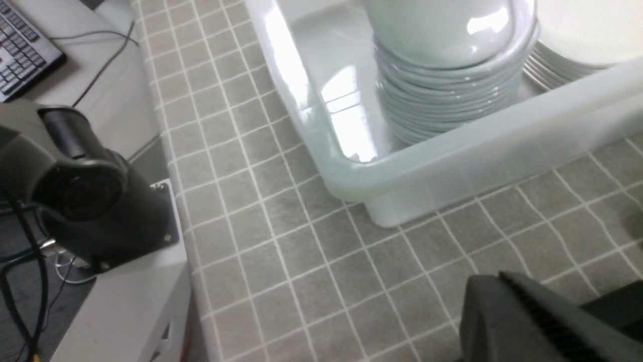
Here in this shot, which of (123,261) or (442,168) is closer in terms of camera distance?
(442,168)

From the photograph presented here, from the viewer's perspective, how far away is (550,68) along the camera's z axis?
0.421 meters

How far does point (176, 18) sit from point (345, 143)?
13.81 inches

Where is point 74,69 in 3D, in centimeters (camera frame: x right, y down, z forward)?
(-49.1, -23.0, 87.6)

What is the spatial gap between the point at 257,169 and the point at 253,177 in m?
0.011

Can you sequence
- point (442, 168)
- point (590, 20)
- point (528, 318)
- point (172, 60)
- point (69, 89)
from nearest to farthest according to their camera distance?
point (528, 318)
point (442, 168)
point (590, 20)
point (172, 60)
point (69, 89)

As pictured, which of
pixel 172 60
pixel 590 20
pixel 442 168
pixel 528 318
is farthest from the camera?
pixel 172 60

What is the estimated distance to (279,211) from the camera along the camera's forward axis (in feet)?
1.535

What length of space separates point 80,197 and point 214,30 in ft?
1.123

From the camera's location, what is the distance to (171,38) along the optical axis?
2.101 feet

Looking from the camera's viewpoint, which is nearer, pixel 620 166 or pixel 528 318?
pixel 528 318

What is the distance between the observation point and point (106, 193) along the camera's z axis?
392mm

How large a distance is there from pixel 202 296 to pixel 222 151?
170mm

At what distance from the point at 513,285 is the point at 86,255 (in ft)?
1.502

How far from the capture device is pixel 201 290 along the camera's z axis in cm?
43.8

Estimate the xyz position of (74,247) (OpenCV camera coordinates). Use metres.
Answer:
(-0.251, 0.057, 0.448)

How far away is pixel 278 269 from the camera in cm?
43.6

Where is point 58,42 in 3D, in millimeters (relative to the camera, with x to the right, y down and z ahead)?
(-556, -300, 933)

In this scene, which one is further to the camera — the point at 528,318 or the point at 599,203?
the point at 599,203

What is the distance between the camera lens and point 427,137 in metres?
0.422

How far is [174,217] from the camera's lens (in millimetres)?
489

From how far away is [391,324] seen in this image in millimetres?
392

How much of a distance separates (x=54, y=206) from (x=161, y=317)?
0.507 ft
